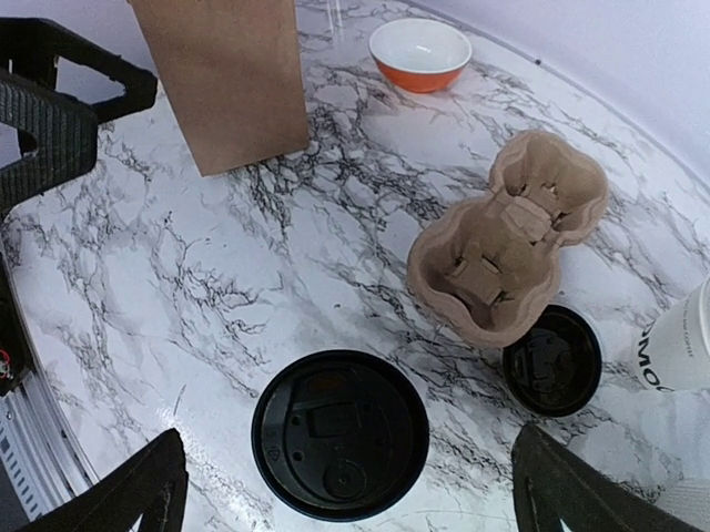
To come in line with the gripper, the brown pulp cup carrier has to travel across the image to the left.
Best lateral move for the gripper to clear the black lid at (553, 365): left.
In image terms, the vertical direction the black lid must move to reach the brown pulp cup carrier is up.
